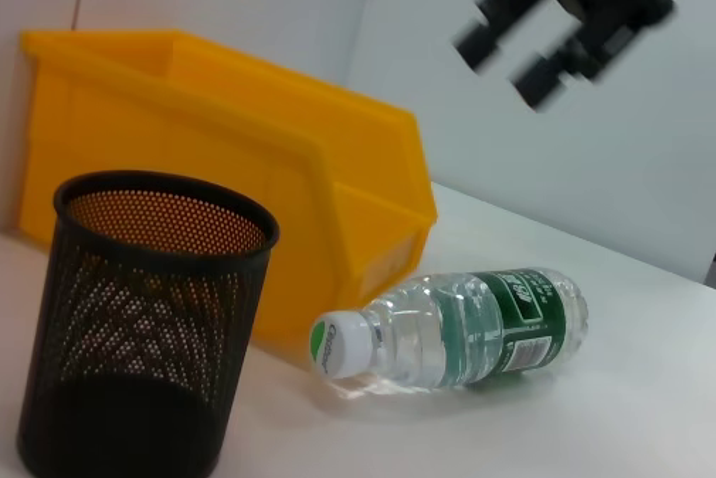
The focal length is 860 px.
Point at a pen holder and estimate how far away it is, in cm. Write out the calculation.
Position in the image: (142, 343)
Edge pixels: (37, 323), (244, 355)
Apparent size = sqrt((244 - 37)^2 + (355 - 323)^2) = 209 px
True size ≈ 7.6 cm
Distance from the camera = focal length * true size / apparent size = 860 * 7.6 / 209 = 31.3 cm
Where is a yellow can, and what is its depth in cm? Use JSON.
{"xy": [233, 145], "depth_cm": 44.1}
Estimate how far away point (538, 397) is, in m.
0.498
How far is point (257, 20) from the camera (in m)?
0.692
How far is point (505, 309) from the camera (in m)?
0.469
